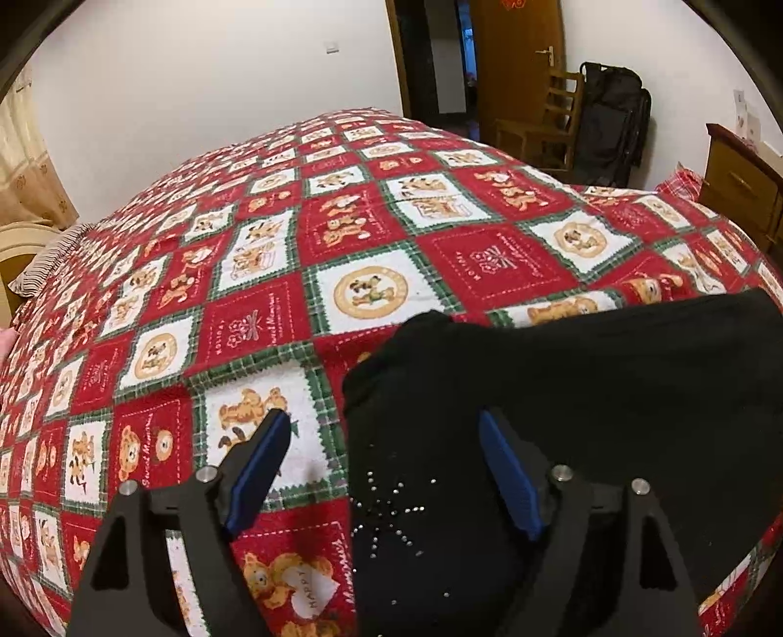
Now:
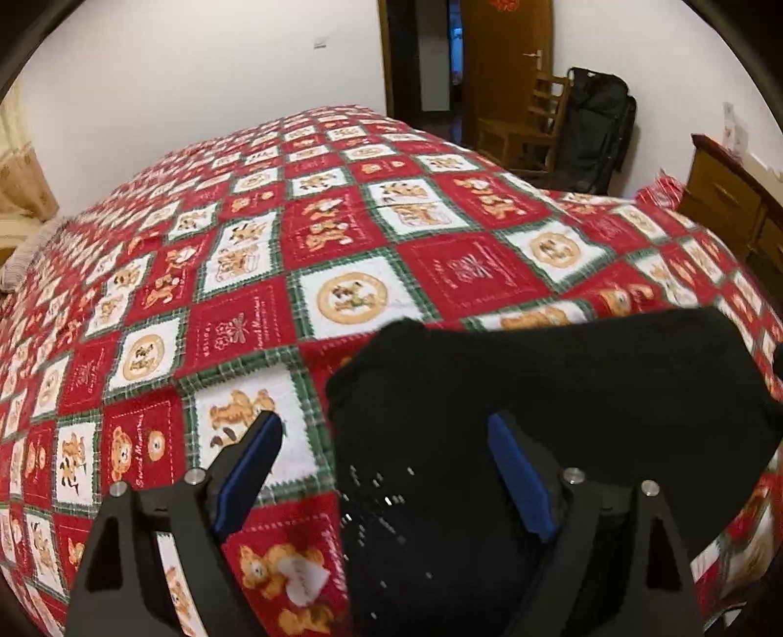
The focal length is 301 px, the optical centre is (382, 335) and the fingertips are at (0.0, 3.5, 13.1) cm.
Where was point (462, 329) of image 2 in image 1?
[487, 321]
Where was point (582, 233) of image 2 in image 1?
[607, 222]
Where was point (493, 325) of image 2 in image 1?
[520, 315]
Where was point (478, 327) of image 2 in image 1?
[504, 318]
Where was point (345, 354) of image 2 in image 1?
[362, 349]
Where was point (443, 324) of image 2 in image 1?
[466, 316]
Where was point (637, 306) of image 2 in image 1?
[667, 294]
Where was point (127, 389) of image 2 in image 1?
[138, 388]
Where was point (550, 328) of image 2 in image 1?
[580, 317]
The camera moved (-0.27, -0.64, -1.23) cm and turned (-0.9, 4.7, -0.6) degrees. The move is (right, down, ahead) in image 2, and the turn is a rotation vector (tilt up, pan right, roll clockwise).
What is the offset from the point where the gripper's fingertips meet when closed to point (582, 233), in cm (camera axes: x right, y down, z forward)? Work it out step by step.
Match in image 1: (607, 222)
Lens distortion: too large to triangulate
Depth by eye ≈ 23.7 cm
Right of the camera ≈ 19.8 cm
Down from the camera ≈ -10.1 cm
From the fingertips = (right, down, depth) - fingertips = (19.8, -10.1, 23.7) - (0.0, 3.5, 13.1) = (19.8, -13.6, 10.6) cm
Between the fingers? no
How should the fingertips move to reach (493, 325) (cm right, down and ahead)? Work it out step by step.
Match in image 1: (520, 315)
Lens distortion: small
Without the rotation = (520, 315) rotated by (0.9, -4.7, 0.6) degrees = (491, 312)
Disparity in y = 312 - 325 = -13 px
Pixels from centre = 312 - 335 = -23 px
Depth = (focal length * move down - pixels from centre * move ahead) / disparity = (301 * (-0.64) - (-23) * (-1.23)) / (-13) = (-192.64 - 28.29) / (-13) = -220.93 / (-13) = 17.0 cm
Right of the camera ≈ 6.6 cm
Down from the camera ≈ -0.6 cm
From the fingertips = (right, down, depth) - fingertips = (6.6, -0.6, 17.0) - (0.0, 3.5, 13.1) = (6.6, -4.1, 3.9) cm
Between the fingers? no
